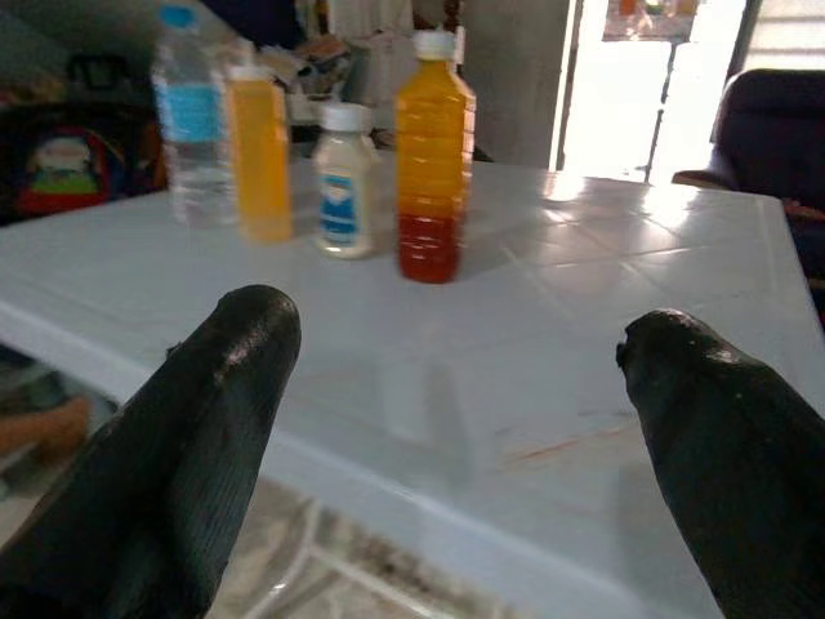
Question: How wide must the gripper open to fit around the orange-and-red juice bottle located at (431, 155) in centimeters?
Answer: 6.0 centimetres

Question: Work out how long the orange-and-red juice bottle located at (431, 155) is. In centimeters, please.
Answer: 19.3 centimetres

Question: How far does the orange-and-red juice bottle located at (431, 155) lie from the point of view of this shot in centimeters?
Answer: 39.8 centimetres

